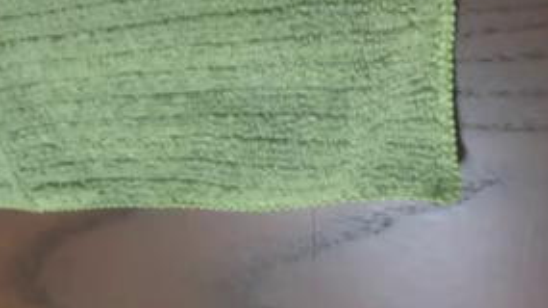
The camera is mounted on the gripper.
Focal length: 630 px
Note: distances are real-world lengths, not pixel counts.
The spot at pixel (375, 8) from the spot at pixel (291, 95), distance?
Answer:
about 0.035 meters
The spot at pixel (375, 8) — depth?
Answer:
about 0.155 meters
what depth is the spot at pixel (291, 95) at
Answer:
about 0.176 meters
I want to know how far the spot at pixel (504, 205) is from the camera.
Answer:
about 0.173 meters
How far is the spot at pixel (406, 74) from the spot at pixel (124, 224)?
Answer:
about 0.119 meters
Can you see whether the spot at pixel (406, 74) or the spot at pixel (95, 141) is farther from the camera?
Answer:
the spot at pixel (95, 141)
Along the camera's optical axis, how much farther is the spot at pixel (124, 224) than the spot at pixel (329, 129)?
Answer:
about 0.049 meters
